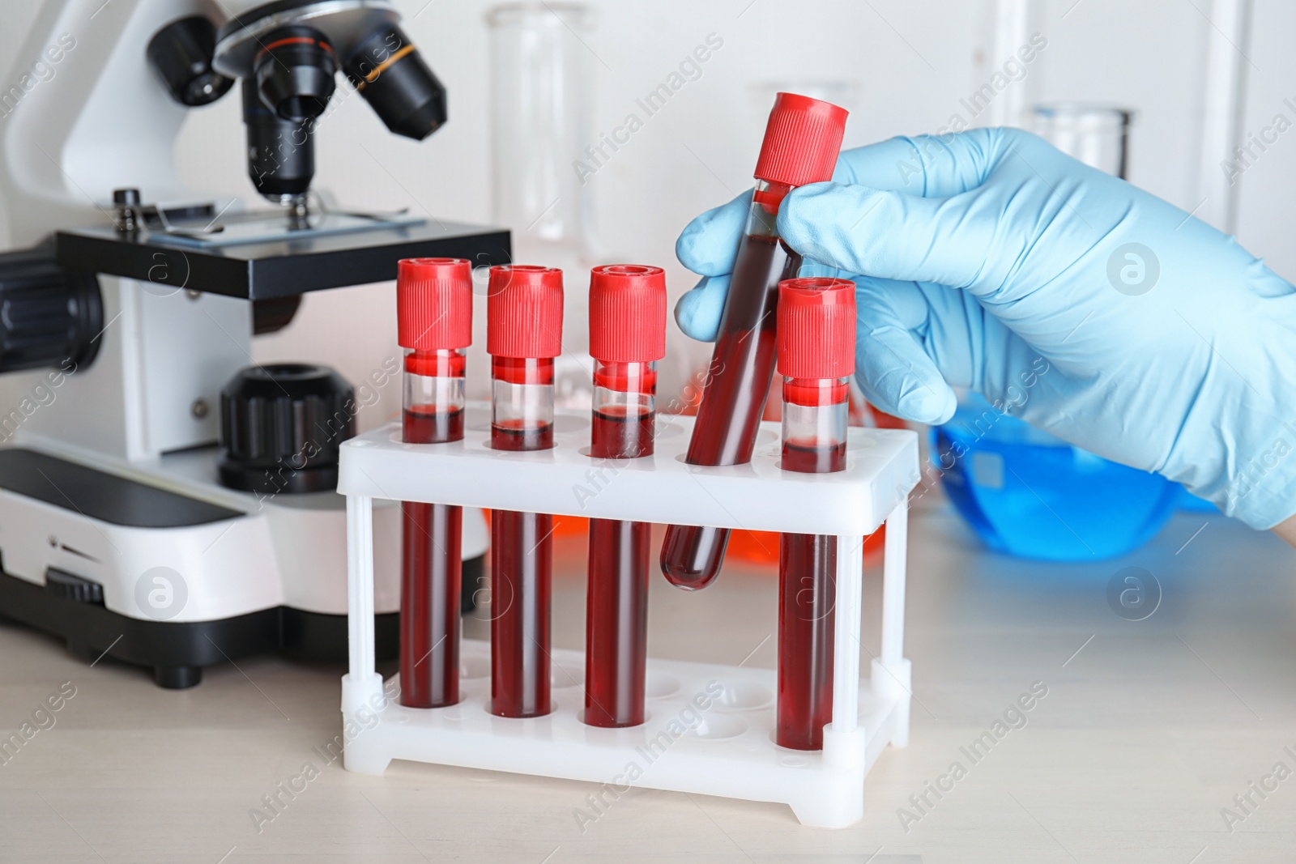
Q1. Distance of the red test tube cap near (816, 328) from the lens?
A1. about 41.5cm

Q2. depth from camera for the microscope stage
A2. about 49.4cm

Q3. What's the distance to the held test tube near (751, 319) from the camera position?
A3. about 43.1cm

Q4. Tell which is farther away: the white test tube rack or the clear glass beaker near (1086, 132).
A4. the clear glass beaker

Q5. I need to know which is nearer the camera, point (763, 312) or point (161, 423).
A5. point (763, 312)

